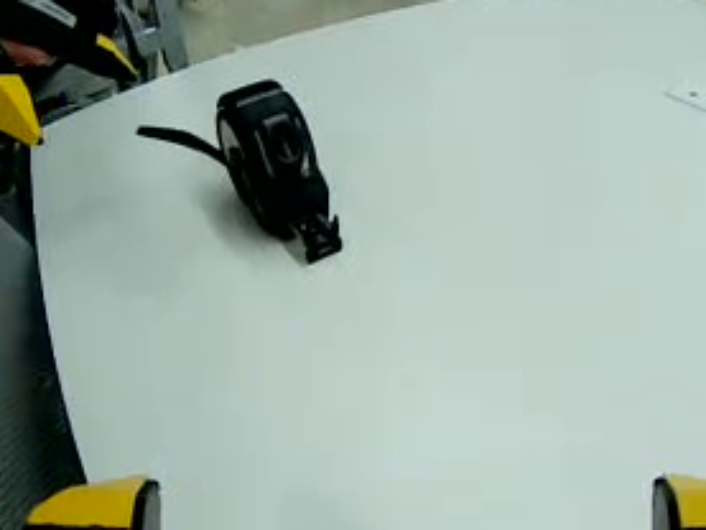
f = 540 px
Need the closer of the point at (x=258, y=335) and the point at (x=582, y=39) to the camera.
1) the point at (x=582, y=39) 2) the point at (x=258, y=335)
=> 2
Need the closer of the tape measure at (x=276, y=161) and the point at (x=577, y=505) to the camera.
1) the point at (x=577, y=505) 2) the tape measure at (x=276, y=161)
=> 1
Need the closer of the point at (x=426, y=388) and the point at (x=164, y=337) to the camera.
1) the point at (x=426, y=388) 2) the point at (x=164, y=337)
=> 1
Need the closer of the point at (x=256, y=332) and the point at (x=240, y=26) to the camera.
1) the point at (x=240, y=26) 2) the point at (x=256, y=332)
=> 2
